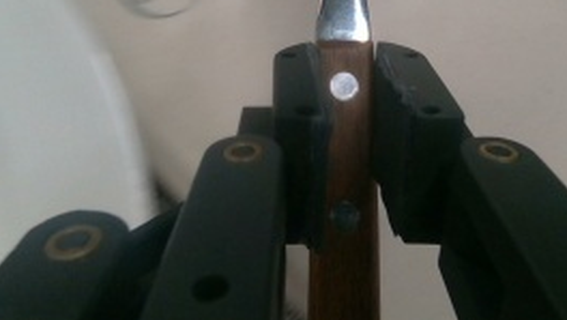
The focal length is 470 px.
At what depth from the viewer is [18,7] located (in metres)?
0.109

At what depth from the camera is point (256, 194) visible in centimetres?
7.1

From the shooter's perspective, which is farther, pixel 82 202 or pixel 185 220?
pixel 82 202

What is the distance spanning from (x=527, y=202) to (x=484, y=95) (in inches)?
3.78

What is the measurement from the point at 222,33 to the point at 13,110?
63 mm

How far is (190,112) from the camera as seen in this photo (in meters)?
0.142

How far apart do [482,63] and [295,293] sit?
0.319 ft

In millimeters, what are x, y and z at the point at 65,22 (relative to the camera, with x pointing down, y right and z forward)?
(-32, -50, 109)

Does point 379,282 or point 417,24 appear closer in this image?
point 379,282

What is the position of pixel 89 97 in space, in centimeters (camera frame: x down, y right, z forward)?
(-1.4, -4.4, 10.8)

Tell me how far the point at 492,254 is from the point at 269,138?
0.042 m

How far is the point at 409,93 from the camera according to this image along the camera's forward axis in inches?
3.42

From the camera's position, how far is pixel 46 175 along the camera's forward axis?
109mm

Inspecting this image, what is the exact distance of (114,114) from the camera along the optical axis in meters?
0.108

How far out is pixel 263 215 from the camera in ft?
0.219

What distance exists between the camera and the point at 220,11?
14.7cm

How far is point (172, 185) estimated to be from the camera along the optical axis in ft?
0.452

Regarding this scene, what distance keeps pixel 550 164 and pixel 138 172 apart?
13.1 cm

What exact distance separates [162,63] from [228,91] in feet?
0.071

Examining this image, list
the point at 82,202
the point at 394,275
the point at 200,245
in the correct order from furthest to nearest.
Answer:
the point at 394,275 → the point at 82,202 → the point at 200,245

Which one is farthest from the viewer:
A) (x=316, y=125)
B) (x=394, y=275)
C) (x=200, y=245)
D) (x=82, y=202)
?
(x=394, y=275)

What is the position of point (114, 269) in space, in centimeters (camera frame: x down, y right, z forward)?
(1.4, -2.2, 6.3)

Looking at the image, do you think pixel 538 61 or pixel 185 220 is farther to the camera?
pixel 538 61
